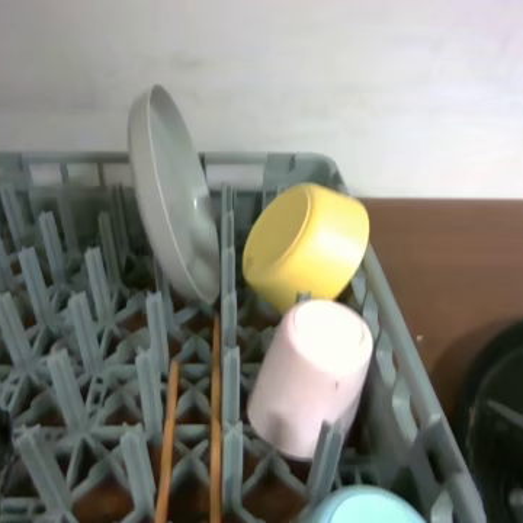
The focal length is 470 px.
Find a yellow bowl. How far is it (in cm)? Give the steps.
Position in the image: (308, 234)
Edge pixels: (266, 299), (344, 195)
Apparent span = sqrt((344 - 266)^2 + (299 - 195)^2) = 130 px
Real span ≈ 10.4 cm
Depth = focal length * real span / apparent span = 470 * 10.4 / 130 = 37.6 cm
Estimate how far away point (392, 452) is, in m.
0.29
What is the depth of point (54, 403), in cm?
34.6
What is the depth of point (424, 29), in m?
0.51
